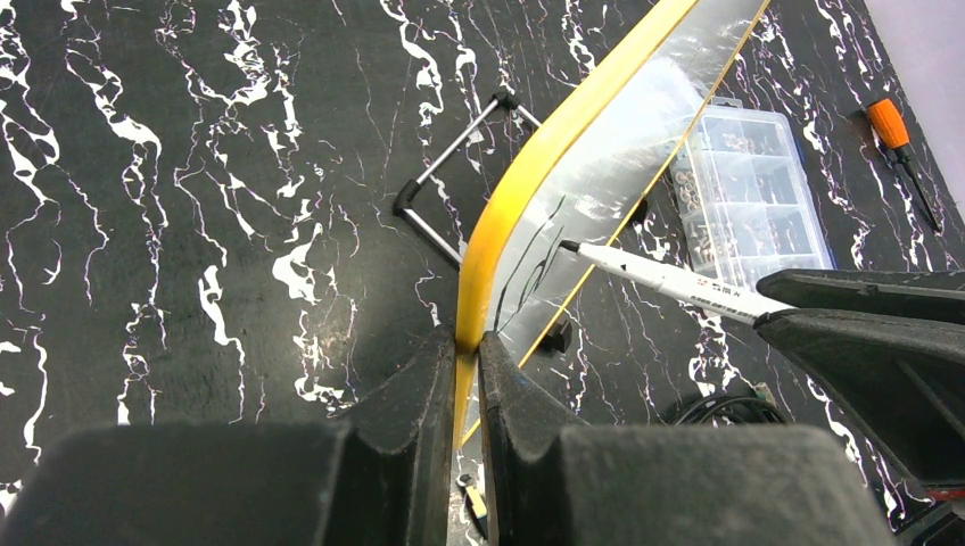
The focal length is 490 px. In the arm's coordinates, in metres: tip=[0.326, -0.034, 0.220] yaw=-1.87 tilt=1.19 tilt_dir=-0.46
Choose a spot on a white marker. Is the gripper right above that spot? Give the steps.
White marker: at (722, 298)
Spot straight below the gripper: (360, 384)
Offset right in the picture: about 0.079 m
Offset up in the picture: about 0.013 m
Picture right, in the arm's axes = (cos(yaw), sin(yaw)) = (cos(-1.87), sin(-1.87)) = (-0.295, -0.956)
Picture up, in the arm's axes = (-sin(yaw), cos(yaw)) = (0.956, -0.295)
Move = offset right * picture right + offset up * picture up = 0.079 * (-0.295, -0.956) + 0.013 * (0.956, -0.295) = (-0.011, -0.079) m
Target = tip + move = (0.326, -0.034) + (-0.011, -0.079) = (0.315, -0.113) m
Distance to move = sqrt((-0.011)^2 + (-0.079)^2) = 0.080 m
Lined up (within 0.02 m)? 0.080 >= 0.02, so no
